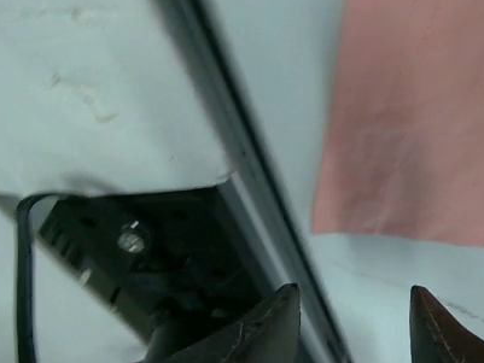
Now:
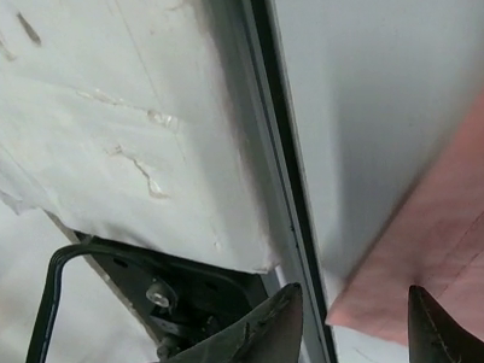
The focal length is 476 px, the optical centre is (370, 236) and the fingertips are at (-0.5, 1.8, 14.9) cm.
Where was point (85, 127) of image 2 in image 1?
[20, 59]
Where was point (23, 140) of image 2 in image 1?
out of view
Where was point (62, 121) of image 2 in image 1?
out of view
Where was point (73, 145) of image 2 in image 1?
[13, 89]
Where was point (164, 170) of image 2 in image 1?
[103, 84]
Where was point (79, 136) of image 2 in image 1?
[16, 75]
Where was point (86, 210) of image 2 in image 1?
[40, 167]
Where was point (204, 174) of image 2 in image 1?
[141, 73]
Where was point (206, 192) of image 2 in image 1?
[148, 96]
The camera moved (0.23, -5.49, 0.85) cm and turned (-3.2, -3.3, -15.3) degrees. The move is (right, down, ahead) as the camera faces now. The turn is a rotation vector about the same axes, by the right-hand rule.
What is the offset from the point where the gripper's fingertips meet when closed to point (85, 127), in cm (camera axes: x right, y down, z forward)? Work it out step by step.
Same point in image 1: (20, 59)
Lens distortion: small
Without the rotation = (20, 59) rotated by (3.2, 3.3, 15.3) degrees = (112, -47)
Parallax in y = -47 - 127 = -174 px
Pixels from centre = -47 - 236 = -283 px
Depth = (focal length × move down - pixels from centre × move ahead) / parallax = (476 × (-5.49) - (-283) × 0.85) / (-174) = (-2613.24 - (-240.55)) / (-174) = -2372.69 / (-174) = 13.6 cm
Right of the camera ≈ -8.3 cm
Down from the camera ≈ -3.2 cm
Offset = (right, down, depth) - fingertips = (-8.3, -3.2, 13.6) - (-0.5, 1.8, 14.9) = (-7.8, -5.0, -1.3) cm
Between the fingers? no
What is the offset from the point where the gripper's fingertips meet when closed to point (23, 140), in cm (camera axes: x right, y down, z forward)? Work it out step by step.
Same point in image 1: out of view, so can't triangulate
Depth ≈ 14.7 cm
Right of the camera ≈ -10.9 cm
Down from the camera ≈ -3.0 cm
Offset = (right, down, depth) - fingertips = (-10.9, -3.0, 14.7) - (-0.5, 1.8, 14.9) = (-10.4, -4.8, -0.2) cm
Between the fingers? no
